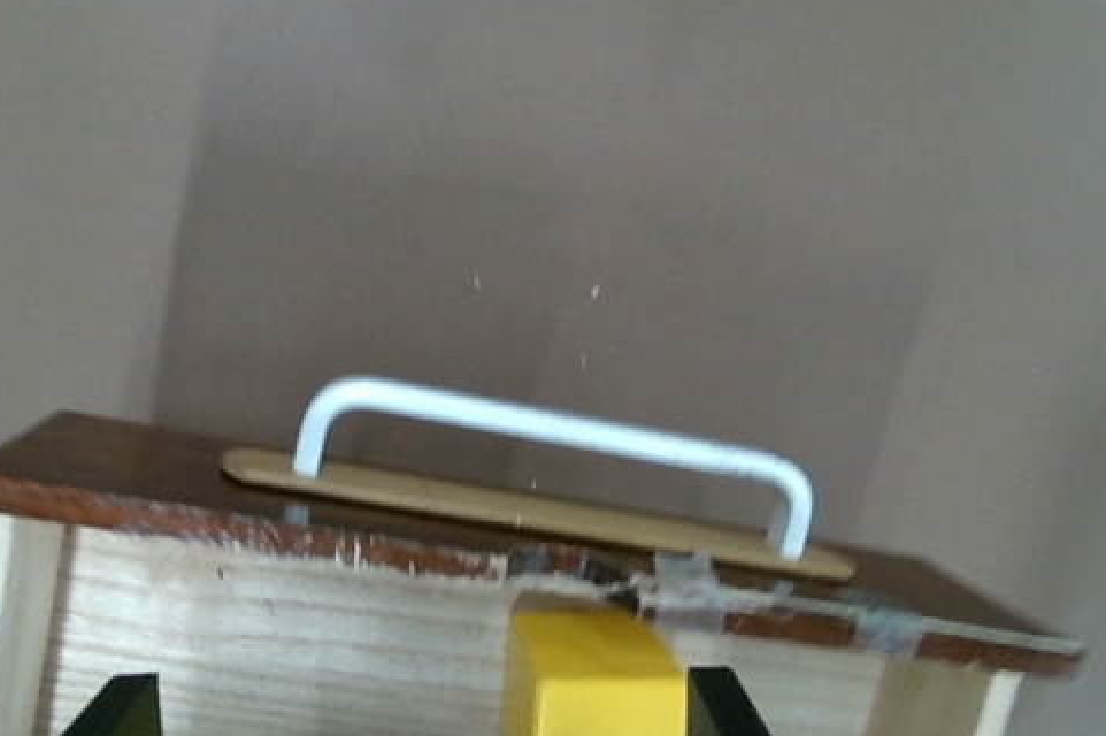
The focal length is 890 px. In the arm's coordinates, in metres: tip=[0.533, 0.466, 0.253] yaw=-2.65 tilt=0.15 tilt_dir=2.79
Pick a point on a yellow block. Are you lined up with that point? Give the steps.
Yellow block: pixel (596, 686)
Going straight down, the gripper lands at: (413, 518)
Offset right in the picture ~ 0.053 m
Offset up in the picture ~ -0.060 m
Picture right, in the arm's axes = (cos(yaw), sin(yaw)) = (cos(-2.65), sin(-2.65)) = (-0.882, -0.472)
Picture up, in the arm's axes = (-sin(yaw), cos(yaw)) = (0.472, -0.882)
Move = offset right * picture right + offset up * picture up = 0.053 * (-0.882, -0.472) + (-0.060) * (0.472, -0.882) = (-0.075, 0.028) m
Goal = tip + move = (0.533, 0.466) + (-0.075, 0.028) = (0.458, 0.494) m
Length of the move = sqrt((-0.075)**2 + 0.028**2) = 0.080 m
Lined up (within 0.02 m)? 0.080 >= 0.02, so no
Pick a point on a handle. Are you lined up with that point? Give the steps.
Handle: pixel (350, 394)
Going straight down, the gripper lands at: (413, 518)
Offset right in the picture ~ -0.017 m
Offset up in the picture ~ 0.027 m
Picture right, in the arm's axes = (cos(yaw), sin(yaw)) = (cos(-2.65), sin(-2.65)) = (-0.882, -0.472)
Picture up, in the arm's axes = (-sin(yaw), cos(yaw)) = (0.472, -0.882)
Move = offset right * picture right + offset up * picture up = -0.017 * (-0.882, -0.472) + 0.027 * (0.472, -0.882) = (0.028, -0.016) m
Goal = tip + move = (0.533, 0.466) + (0.028, -0.016) = (0.561, 0.450) m
Length of the move = sqrt(0.028**2 + (-0.016)**2) = 0.032 m
Lined up (within 0.02 m)? 0.032 >= 0.02, so no
